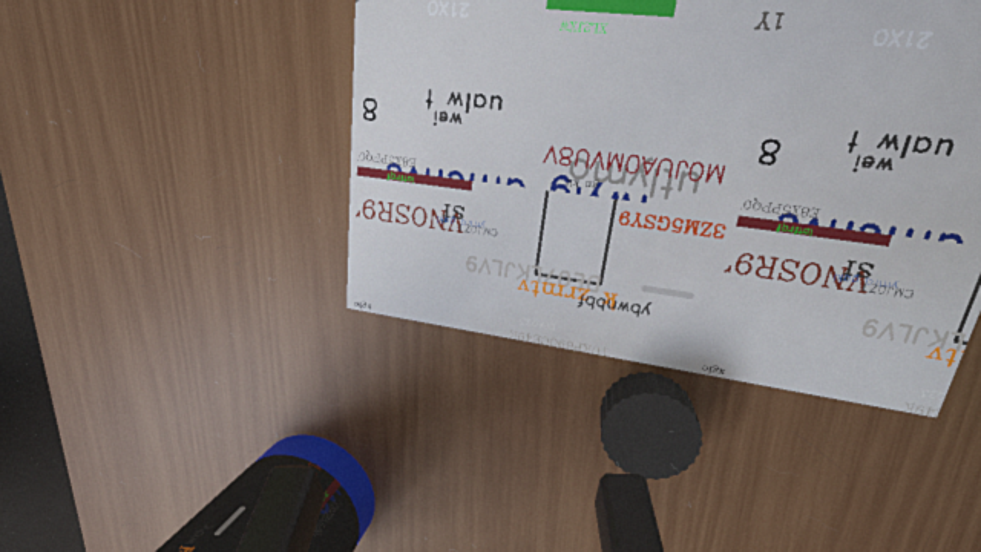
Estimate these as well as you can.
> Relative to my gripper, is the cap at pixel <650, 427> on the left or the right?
right
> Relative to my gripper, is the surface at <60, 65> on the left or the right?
left
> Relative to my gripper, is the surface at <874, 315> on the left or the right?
right
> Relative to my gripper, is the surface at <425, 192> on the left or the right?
left
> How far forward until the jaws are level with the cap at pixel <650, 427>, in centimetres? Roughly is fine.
about 4 cm
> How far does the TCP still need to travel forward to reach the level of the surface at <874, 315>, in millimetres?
about 57 mm
